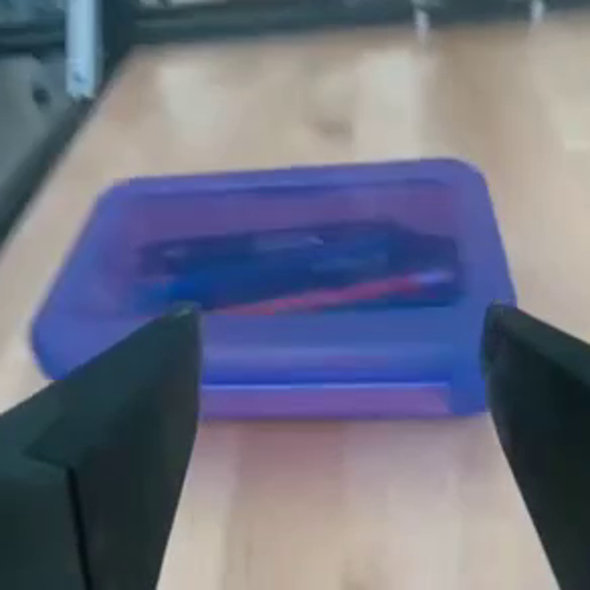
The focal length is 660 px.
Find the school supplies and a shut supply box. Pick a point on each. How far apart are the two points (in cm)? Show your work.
School supplies: at (312, 275), depth ≈ 35.5 cm
Shut supply box: at (271, 382), depth ≈ 25.8 cm
Gap across the image ≈ 4.0 cm
Depth gap = 35.5 - 25.8 = 9.7 cm
Straight-line distance = √(gap across the image² + depth gap²) = √(4.0² + 9.7²) = 10.5 cm
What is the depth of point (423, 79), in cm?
53.9
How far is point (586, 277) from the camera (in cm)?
34.2
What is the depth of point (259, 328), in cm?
26.6
